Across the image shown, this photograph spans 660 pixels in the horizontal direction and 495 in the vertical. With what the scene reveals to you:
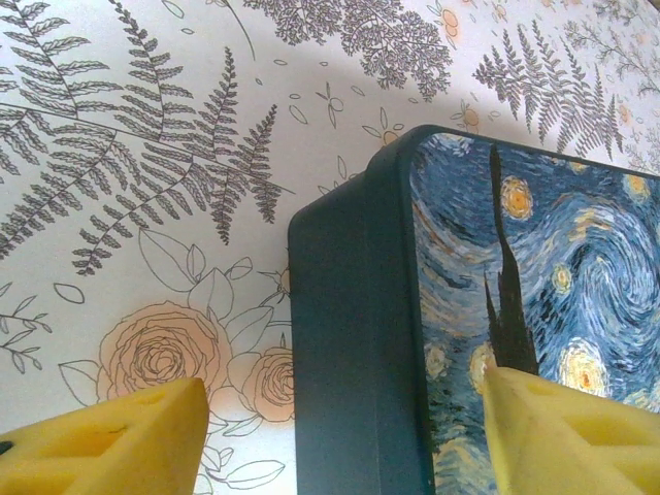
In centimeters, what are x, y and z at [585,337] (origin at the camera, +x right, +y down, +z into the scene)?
(7.3, 2.6, 11.6)

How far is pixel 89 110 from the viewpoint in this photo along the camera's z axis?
5.16 inches

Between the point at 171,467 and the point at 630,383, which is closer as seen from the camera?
the point at 171,467

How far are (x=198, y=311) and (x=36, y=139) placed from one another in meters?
0.073

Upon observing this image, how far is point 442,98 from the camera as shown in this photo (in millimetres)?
214

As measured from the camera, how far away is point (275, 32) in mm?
171

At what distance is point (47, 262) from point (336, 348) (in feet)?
0.295

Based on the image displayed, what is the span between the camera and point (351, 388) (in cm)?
10.9

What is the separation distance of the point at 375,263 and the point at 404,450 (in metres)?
0.043

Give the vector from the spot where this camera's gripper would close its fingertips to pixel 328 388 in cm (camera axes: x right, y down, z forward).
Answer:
(-0.3, 0.8, 2.8)

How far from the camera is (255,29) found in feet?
0.546

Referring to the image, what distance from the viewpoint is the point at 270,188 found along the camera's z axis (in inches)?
6.20

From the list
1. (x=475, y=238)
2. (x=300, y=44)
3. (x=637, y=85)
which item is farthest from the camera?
(x=637, y=85)

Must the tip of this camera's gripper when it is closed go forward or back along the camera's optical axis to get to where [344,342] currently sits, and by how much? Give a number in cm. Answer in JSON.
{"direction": "forward", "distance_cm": 1.9}

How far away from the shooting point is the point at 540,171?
11.8 centimetres

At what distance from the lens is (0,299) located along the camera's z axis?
11.2 cm

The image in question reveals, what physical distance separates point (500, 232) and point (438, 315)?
0.031 m

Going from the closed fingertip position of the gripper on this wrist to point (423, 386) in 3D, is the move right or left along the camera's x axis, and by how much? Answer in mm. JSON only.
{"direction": "right", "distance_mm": 18}

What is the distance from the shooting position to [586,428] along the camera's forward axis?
0.071 meters

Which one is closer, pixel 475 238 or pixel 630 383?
pixel 475 238

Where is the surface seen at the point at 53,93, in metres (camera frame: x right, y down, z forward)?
(-0.090, -0.049, 0.127)

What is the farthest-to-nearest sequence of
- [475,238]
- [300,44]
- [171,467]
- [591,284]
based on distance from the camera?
[300,44] → [591,284] → [475,238] → [171,467]

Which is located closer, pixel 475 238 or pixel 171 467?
pixel 171 467

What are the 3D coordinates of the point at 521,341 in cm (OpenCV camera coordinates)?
(4.8, 2.4, 10.3)

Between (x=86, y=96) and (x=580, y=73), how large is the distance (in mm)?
316

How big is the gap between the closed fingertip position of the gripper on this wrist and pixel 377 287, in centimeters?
2.7

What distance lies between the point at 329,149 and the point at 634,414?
0.453ft
